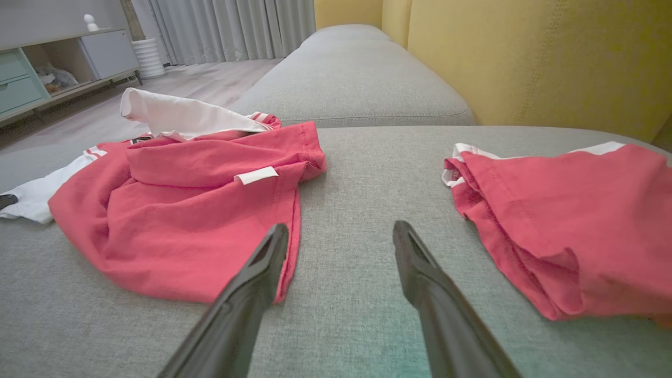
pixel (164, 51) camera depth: 337cm
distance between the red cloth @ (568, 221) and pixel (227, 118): 34cm
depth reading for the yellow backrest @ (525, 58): 44cm
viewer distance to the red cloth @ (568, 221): 14cm
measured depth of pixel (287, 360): 12cm
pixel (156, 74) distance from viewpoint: 282cm
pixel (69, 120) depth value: 181cm
